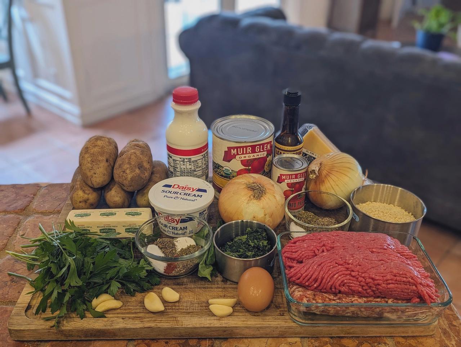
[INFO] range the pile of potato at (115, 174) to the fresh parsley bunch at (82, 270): 17 centimeters
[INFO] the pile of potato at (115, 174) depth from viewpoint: 96 centimeters
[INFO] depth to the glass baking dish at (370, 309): 79 centimeters
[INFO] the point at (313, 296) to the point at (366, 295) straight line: 7 centimeters
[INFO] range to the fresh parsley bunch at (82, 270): 84 centimeters
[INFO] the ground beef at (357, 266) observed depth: 81 centimeters
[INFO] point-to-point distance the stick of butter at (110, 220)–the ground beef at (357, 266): 36 centimeters
